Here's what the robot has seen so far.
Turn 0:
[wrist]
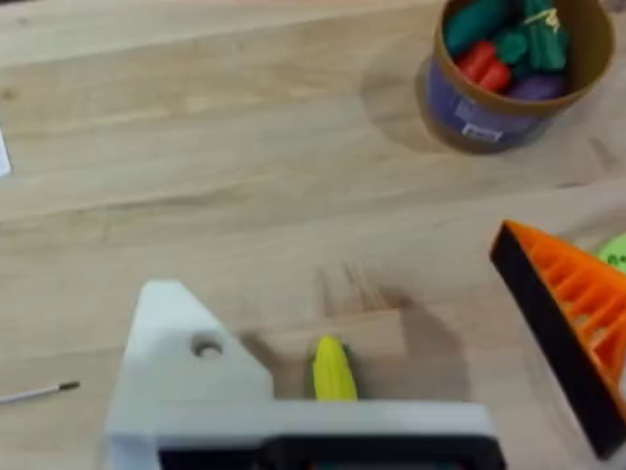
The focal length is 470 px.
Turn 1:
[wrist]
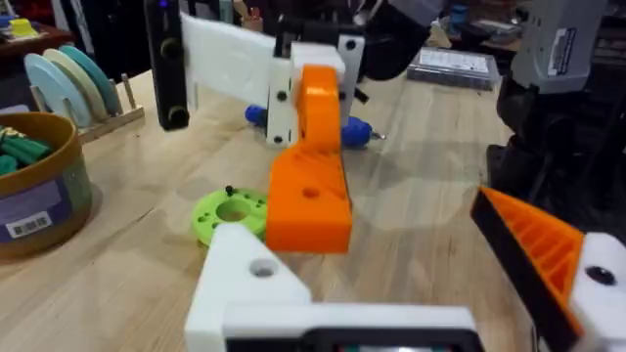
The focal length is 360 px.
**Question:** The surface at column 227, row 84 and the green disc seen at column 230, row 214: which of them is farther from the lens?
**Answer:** The green disc seen at column 230, row 214

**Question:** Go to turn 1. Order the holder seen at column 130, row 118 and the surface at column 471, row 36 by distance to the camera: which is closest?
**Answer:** The holder seen at column 130, row 118

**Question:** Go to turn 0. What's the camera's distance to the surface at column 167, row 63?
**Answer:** 53.4 centimeters

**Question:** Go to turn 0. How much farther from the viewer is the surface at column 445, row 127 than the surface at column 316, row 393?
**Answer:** 9.0 centimeters

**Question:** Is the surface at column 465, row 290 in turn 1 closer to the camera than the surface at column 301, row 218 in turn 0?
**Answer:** Yep

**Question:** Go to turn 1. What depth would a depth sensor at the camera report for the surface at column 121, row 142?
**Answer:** 53.7 centimeters

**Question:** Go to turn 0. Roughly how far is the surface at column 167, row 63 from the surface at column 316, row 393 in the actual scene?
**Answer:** 39.4 centimeters

